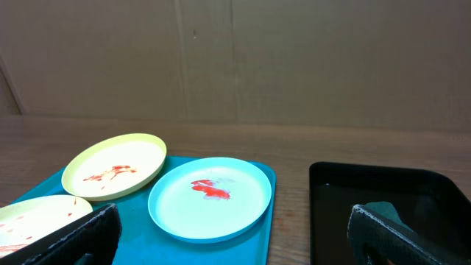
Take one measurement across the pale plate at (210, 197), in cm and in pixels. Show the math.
Actual size ≈ 18.2 cm
Edges: (148, 210), (270, 190)
Size in the image = √((270 - 148)² + (210 - 190)²) = 124 px
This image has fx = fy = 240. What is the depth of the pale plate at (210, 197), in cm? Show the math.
Depth = focal length × actual size / size in the image = 240 × 18.2 / 124 = 35.2 cm
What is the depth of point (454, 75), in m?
0.490
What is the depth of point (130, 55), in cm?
66.6
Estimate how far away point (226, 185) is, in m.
0.402
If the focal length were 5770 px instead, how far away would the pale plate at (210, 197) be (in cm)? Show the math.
Depth = focal length × actual size / size in the image = 5770 × 18.2 / 124 = 846.9 cm
